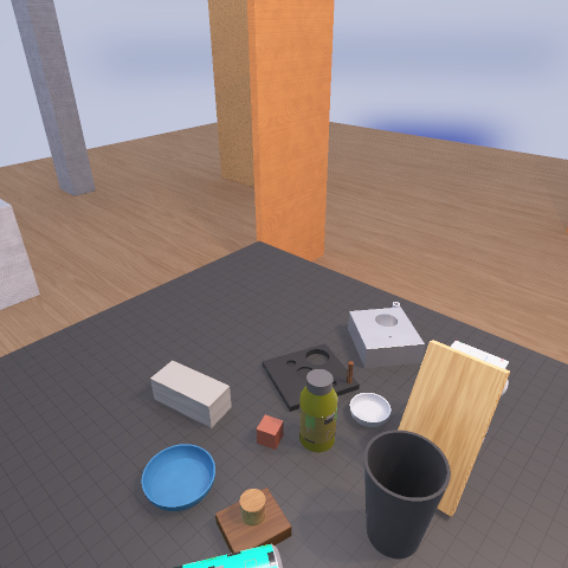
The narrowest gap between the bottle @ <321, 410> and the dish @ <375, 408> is 1.3 inches.
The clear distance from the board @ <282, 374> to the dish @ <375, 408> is 0.8 inches.
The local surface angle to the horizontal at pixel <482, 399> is 63 deg.
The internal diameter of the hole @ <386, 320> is 1.4 inches.
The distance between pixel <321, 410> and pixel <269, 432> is 3.0 inches.
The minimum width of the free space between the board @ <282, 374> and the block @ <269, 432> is 1.5 inches.
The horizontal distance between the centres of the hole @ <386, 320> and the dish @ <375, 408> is 6.7 inches.
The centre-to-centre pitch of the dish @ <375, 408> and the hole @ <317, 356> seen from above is 4.9 inches.
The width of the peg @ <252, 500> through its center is 1.0 inches.
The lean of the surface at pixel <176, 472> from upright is 90 deg.
